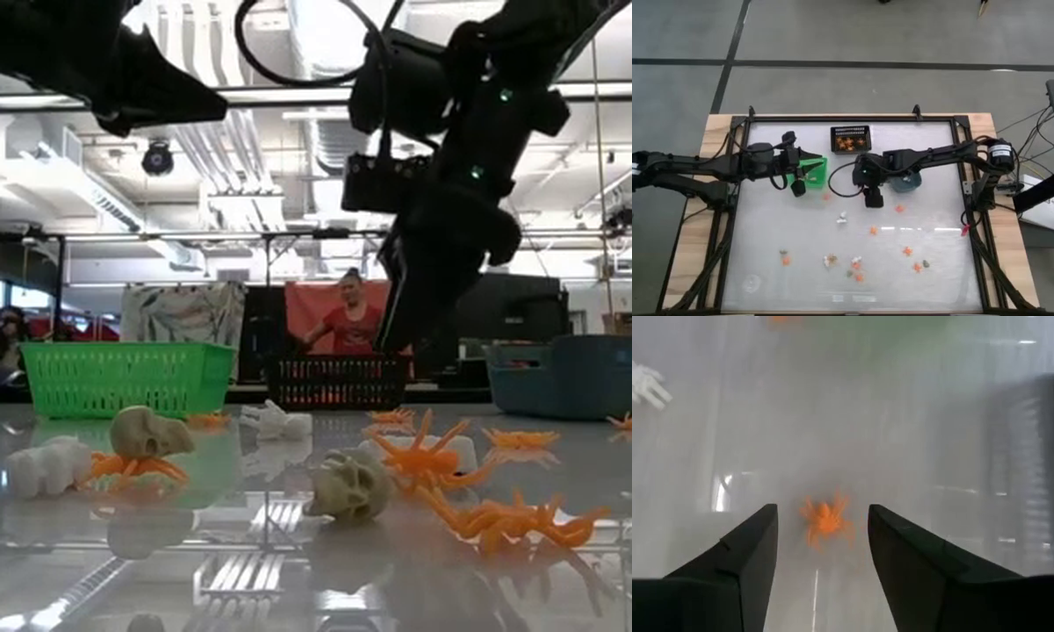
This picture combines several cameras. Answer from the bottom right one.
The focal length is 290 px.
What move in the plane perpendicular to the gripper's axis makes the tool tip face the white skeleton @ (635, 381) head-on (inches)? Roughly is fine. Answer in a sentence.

Aligning the claw with the white skeleton @ (635, 381) in the tool frame takes 4 inches to the left and 2 inches up.

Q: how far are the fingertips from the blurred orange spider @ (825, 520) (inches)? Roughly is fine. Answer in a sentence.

Distance from the claw tips to the blurred orange spider @ (825, 520) is estimated at 2 inches.

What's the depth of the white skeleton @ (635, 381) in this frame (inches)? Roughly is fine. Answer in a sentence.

The white skeleton @ (635, 381) has a depth from the camera of 6 inches.

